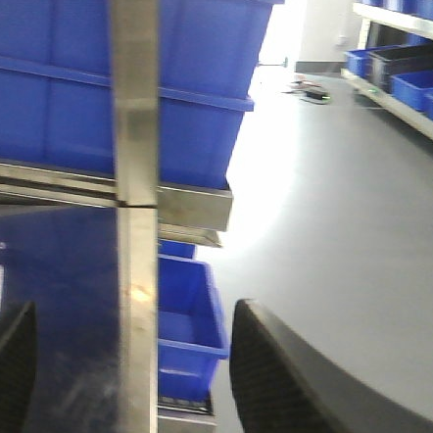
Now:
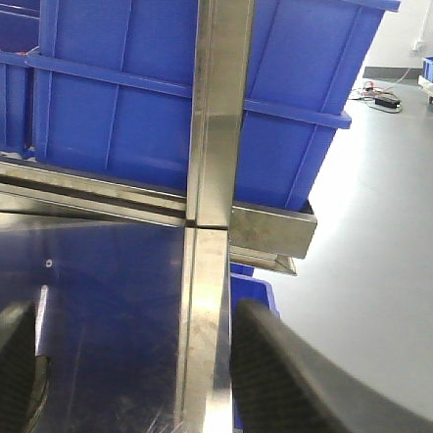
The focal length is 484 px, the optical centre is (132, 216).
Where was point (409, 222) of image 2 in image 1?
[336, 204]
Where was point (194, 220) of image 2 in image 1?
[125, 201]
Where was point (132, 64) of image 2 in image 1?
[58, 57]
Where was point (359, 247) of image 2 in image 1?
[291, 228]
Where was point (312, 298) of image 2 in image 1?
[250, 278]
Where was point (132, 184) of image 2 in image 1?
[66, 170]
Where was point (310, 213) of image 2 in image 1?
[227, 189]
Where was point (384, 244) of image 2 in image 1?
[314, 224]
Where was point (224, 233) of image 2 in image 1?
[153, 211]
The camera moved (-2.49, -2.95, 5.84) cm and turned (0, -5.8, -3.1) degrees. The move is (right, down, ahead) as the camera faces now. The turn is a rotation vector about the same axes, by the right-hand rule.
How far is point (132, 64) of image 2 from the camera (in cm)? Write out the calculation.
In image 1: (58, 57)
Lens distortion: small
Corrected for the turn = (58, 57) rotated by (0, 5.8, 3.1) degrees = (116, 56)
Disparity in x = 116 - 132 = -16 px
Pixels from centre = 116 - 132 = -16 px
Depth = (focal length * move right - pixels from centre * move ahead) / disparity = (484 * (-2.49) - (-16) * 5.84) / (-16) = (-1205.16 - (-93.44)) / (-16) = -1111.72 / (-16) = 69.5 cm
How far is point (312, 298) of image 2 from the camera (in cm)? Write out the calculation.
In image 1: (250, 278)
Lens distortion: small
Corrected for the turn = (250, 278) rotated by (0, 5.8, 3.1) degrees = (300, 288)
Disparity in x = 300 - 312 = -12 px
Pixels from centre = 300 - 132 = 168 px
Depth = (focal length * move right - pixels from centre * move ahead) / disparity = (484 * (-2.49) - 168 * 5.84) / (-12) = (-1205.16 - 981.12) / (-12) = -2186.28 / (-12) = 182.2 cm
